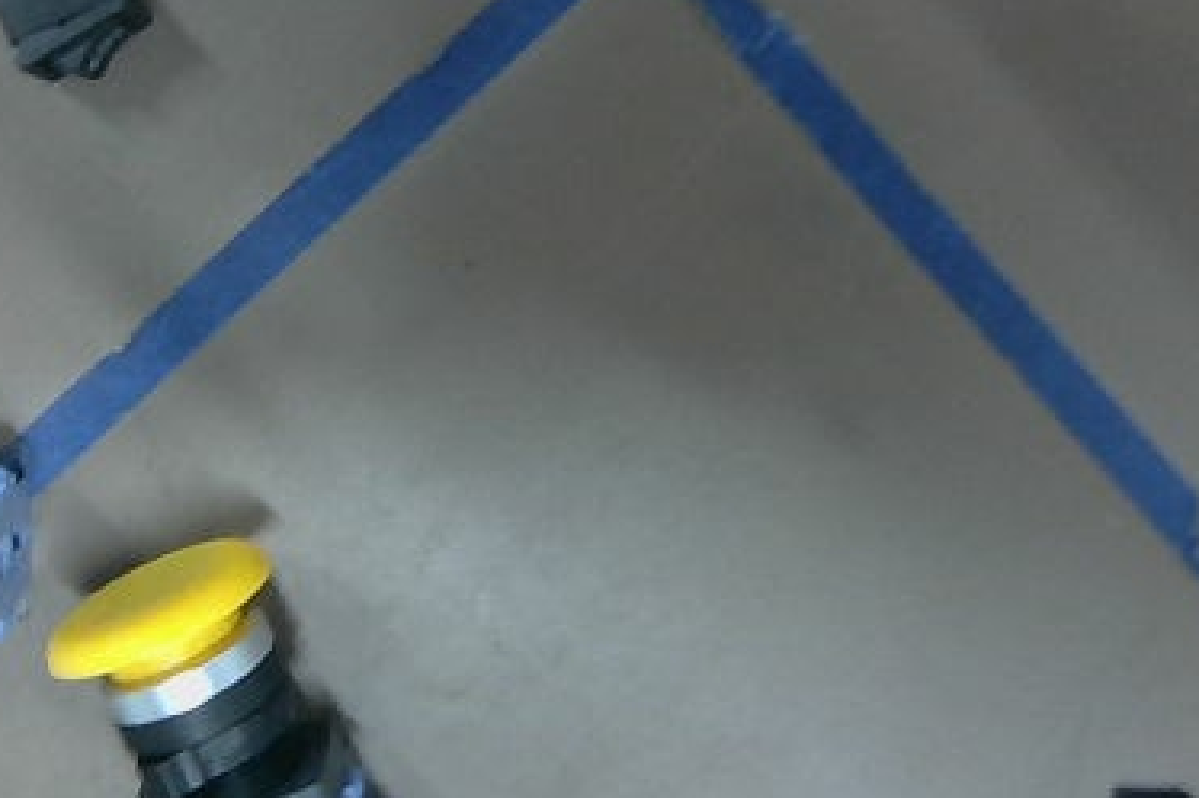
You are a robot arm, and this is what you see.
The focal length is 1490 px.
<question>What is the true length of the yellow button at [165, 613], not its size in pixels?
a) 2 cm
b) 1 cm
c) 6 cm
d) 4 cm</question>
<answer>d</answer>
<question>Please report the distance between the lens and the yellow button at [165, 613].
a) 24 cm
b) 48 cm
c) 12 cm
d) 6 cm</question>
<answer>a</answer>
